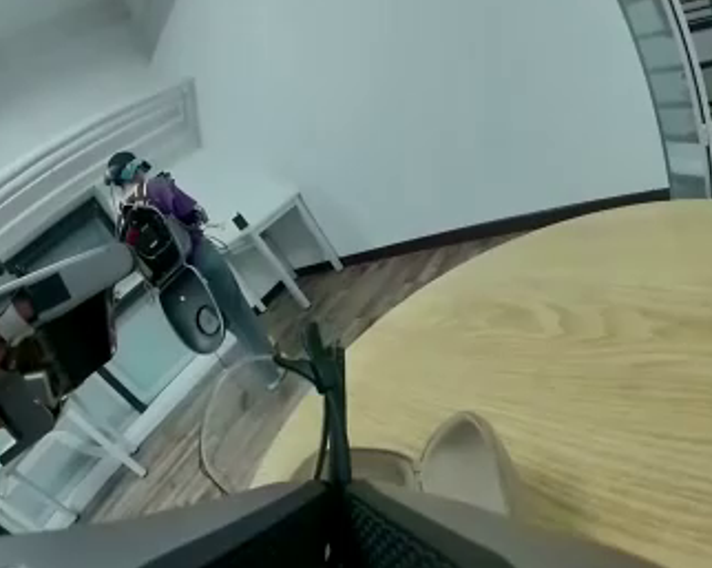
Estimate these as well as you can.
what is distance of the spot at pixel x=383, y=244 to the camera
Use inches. 96.7 inches
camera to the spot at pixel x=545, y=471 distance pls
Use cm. 16.6 centimeters
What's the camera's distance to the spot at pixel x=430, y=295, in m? 0.398 meters
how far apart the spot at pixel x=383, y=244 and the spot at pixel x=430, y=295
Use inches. 82.0 inches
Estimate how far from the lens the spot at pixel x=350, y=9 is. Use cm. 147.3 centimeters
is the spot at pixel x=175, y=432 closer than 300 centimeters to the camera yes
